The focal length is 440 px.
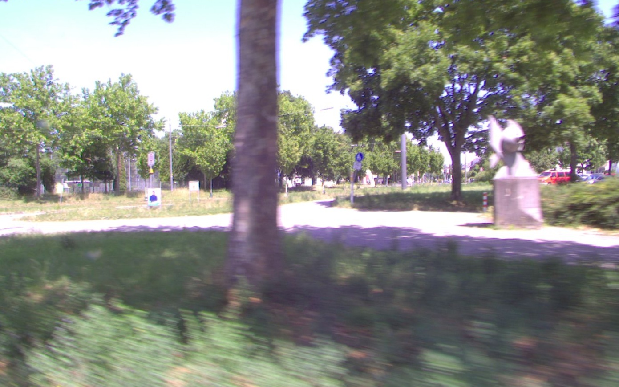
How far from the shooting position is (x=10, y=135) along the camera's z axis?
46335mm

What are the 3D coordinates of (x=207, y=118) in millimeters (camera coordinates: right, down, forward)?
(-13726, -9753, 58844)

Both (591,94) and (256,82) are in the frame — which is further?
(591,94)

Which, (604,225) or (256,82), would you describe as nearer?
(256,82)

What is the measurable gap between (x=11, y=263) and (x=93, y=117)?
44434mm

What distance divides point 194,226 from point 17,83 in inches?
1553

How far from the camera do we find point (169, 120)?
2025 inches

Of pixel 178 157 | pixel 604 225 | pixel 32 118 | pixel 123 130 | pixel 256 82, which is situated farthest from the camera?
pixel 178 157

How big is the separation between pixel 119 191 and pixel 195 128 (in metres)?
12.4

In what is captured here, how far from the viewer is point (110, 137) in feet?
159

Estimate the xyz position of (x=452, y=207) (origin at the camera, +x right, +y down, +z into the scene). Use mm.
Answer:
(7386, 697, 22442)

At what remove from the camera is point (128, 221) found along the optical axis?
18.2 meters

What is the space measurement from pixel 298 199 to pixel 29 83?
3052 cm

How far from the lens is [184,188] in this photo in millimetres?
59017

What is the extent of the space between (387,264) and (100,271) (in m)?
4.57

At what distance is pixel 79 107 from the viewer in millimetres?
44488

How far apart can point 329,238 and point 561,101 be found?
1222 centimetres

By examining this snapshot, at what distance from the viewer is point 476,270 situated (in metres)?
6.75

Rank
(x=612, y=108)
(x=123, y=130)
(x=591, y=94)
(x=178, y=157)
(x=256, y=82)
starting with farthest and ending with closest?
(x=178, y=157)
(x=123, y=130)
(x=612, y=108)
(x=591, y=94)
(x=256, y=82)

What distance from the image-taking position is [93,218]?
1946 centimetres

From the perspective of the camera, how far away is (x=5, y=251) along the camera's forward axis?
9601 mm

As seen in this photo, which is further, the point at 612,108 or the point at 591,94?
the point at 612,108

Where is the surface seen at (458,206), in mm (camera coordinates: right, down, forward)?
(7771, 640, 22667)
